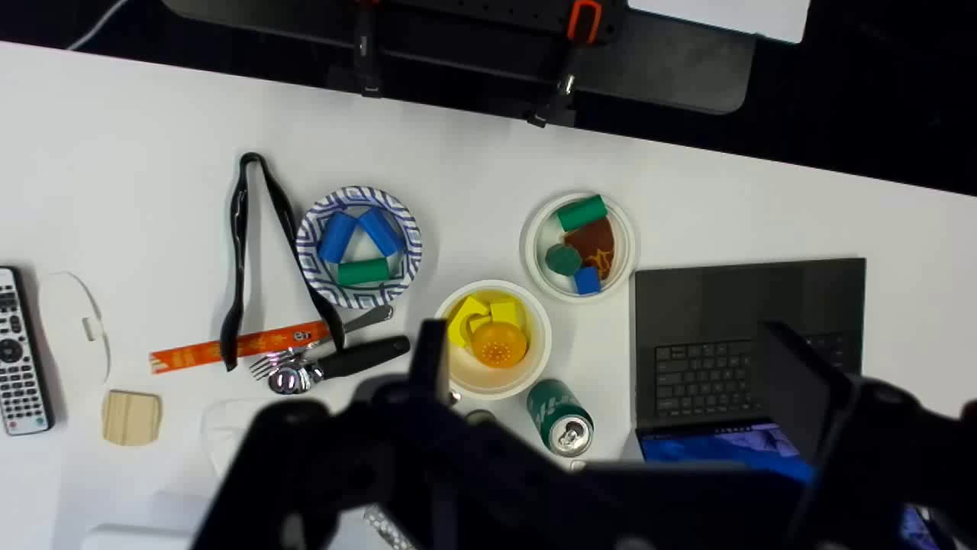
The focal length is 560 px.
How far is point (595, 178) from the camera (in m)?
0.750
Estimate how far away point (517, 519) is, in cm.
7.8
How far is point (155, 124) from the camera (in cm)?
67.1
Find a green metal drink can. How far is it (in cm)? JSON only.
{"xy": [561, 418], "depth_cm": 67.0}
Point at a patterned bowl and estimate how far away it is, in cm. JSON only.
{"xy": [361, 296], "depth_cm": 69.7}
